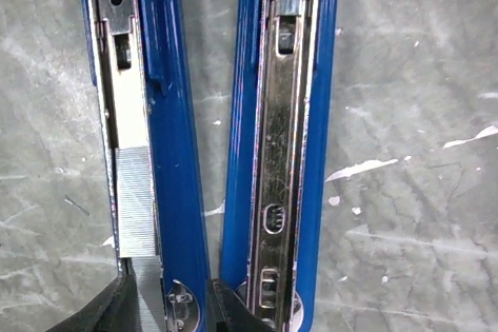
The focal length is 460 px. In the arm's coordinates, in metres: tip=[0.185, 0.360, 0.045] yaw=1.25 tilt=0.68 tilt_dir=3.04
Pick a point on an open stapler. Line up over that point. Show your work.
Open stapler: at (181, 138)
Spot straight below the gripper: (182, 268)
Gap right in the picture ≈ -0.002 m
Gap up in the picture ≈ 0.047 m
Picture right, in the arm's axes = (cos(yaw), sin(yaw)) = (cos(1.25), sin(1.25)) = (0.315, 0.949)
Picture up, in the arm's axes = (-sin(yaw), cos(yaw)) = (-0.949, 0.315)
Move = gap right · picture right + gap up · picture up = -0.002 · (0.315, 0.949) + 0.047 · (-0.949, 0.315) = (-0.045, 0.013) m
Target = tip + move = (0.185, 0.360) + (-0.045, 0.013) = (0.140, 0.373) m
Length of the move = √((-0.045)² + 0.013²) = 0.047 m
Lined up already (within 0.02 m)? 0.047 ≥ 0.02, so no
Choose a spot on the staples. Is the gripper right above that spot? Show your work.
Staples: at (134, 206)
Spot straight below the gripper: (182, 268)
Gap right in the picture ≈ -0.013 m
Gap up in the picture ≈ 0.026 m
Picture right, in the arm's axes = (cos(yaw), sin(yaw)) = (cos(1.25), sin(1.25)) = (0.315, 0.949)
Picture up, in the arm's axes = (-sin(yaw), cos(yaw)) = (-0.949, 0.315)
Move = gap right · picture right + gap up · picture up = -0.013 · (0.315, 0.949) + 0.026 · (-0.949, 0.315) = (-0.029, -0.004) m
Target = tip + move = (0.185, 0.360) + (-0.029, -0.004) = (0.156, 0.356) m
Length of the move = √((-0.029)² + (-0.004)²) = 0.029 m
Lined up (within 0.02 m)? 0.029 ≥ 0.02, so no
